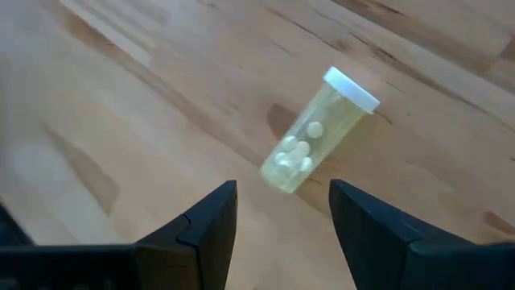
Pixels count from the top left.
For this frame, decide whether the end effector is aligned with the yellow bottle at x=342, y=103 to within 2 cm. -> no
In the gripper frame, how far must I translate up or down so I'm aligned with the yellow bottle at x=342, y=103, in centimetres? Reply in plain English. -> The TCP, moving up or down in the gripper's frame to center on the yellow bottle at x=342, y=103, needs to go 3.1 cm up.
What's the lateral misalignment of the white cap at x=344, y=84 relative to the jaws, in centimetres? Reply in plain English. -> Taken left-right from the claw, the white cap at x=344, y=84 is located 2.6 cm to the right.
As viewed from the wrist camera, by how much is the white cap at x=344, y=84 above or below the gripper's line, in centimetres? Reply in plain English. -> To line the gripper up with the white cap at x=344, y=84 in its own frame, it must move 4.0 cm up.
